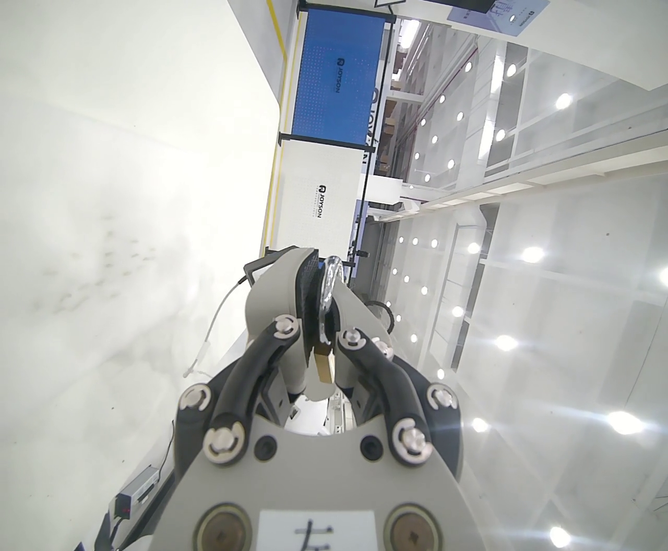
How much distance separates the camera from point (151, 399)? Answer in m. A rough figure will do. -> 0.31 m
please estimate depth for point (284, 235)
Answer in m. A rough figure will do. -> 3.02 m
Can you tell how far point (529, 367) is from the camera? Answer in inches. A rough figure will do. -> 158 in
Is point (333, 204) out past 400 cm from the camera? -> no
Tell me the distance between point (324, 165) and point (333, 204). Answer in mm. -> 442 mm
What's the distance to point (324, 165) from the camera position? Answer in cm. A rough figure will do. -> 279 cm
